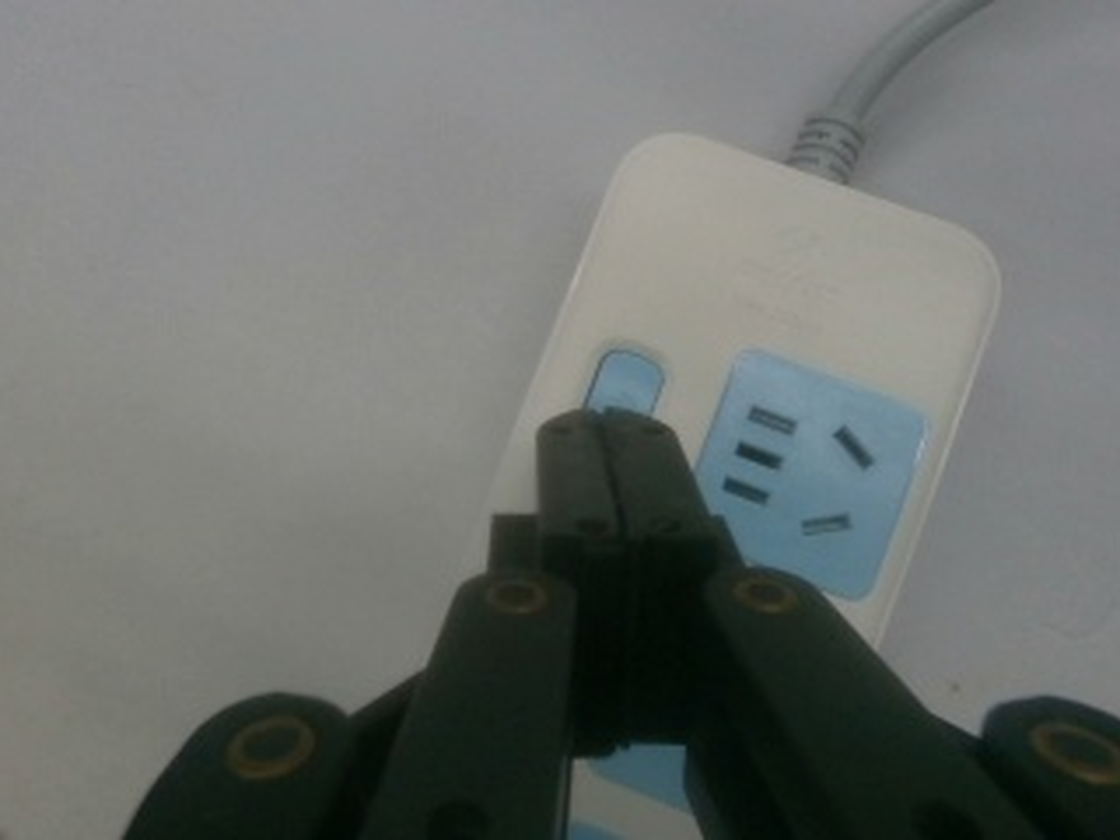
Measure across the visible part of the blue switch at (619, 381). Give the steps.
Actual size ≈ 1.2 cm
Opposite edges: (591, 374), (659, 391)
Size in pixels = √((659 − 591)² + (391 − 374)²) = 70 px
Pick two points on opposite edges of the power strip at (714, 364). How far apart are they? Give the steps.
Actual size ≈ 7.0 cm
Opposite edges: (560, 312), (947, 444)
Size in pixels = √((947 − 560)² + (444 − 312)²) = 409 px
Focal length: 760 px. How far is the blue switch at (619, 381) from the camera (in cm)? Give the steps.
Distance from the camera = focal length × actual size / size in pixels = 760 × 1.2 / 70 = 13.0 cm
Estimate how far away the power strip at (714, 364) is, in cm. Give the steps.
Distance from the camera = focal length × actual size / size in pixels = 760 × 7.0 / 409 = 13.0 cm
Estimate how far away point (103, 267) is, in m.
0.170
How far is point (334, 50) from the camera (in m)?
0.172
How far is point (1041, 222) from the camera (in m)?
0.161
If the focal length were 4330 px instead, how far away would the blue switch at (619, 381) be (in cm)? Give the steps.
Distance from the camera = focal length × actual size / size in pixels = 4330 × 1.2 / 70 = 74.2 cm
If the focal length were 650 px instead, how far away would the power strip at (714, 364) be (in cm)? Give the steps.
Distance from the camera = focal length × actual size / size in pixels = 650 × 7.0 / 409 = 11.1 cm
